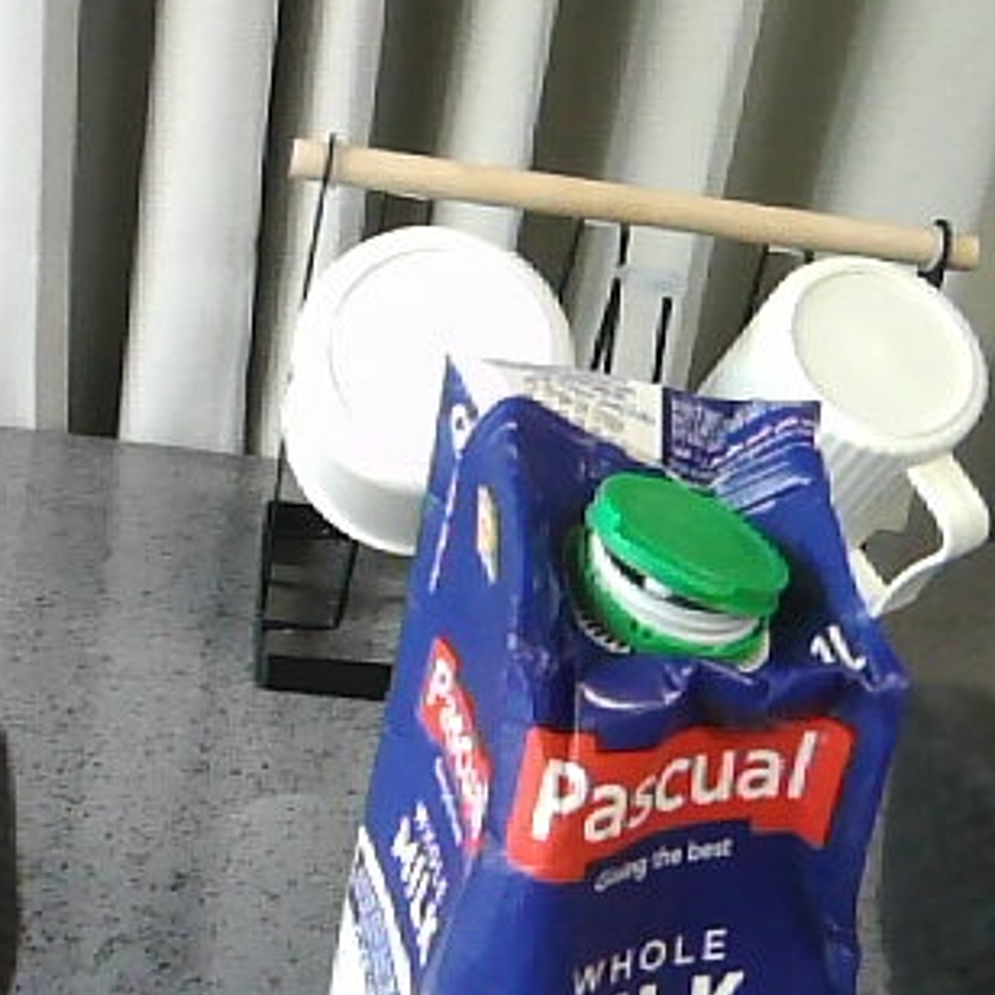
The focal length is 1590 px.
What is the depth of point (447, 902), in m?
0.232
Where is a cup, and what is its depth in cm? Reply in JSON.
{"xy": [851, 337], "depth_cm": 50.2}
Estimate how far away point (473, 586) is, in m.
0.242
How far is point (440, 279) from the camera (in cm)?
47.6
